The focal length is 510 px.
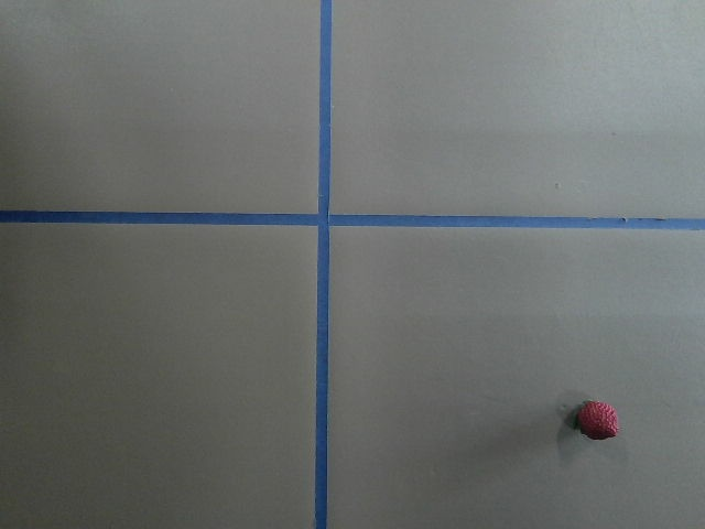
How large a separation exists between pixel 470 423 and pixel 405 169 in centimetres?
22.6

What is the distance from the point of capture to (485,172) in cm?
45.3

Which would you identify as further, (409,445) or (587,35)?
(587,35)

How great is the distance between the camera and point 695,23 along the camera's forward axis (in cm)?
47.1

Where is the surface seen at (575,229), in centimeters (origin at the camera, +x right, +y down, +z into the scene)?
(19.6, -3.3, 45.2)

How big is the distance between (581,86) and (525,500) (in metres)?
0.37

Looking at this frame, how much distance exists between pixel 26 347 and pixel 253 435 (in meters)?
0.20

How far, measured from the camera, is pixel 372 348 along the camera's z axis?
17.18 inches

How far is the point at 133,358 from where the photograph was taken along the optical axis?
0.43m

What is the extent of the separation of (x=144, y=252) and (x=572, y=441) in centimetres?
39.8

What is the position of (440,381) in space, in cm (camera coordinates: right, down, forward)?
(7.4, 9.7, 43.6)

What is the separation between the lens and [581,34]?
0.47 m

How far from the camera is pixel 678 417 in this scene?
44.1 centimetres

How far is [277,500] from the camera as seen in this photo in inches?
16.65

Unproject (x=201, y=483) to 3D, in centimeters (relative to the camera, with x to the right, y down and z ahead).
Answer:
(-12.5, 17.8, 42.2)

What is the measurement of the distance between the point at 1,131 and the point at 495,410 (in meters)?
0.49

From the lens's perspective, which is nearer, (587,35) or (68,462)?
(68,462)

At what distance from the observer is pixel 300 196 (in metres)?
0.44

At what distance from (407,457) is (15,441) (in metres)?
0.32

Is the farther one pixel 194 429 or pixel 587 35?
pixel 587 35

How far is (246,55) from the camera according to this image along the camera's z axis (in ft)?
1.48
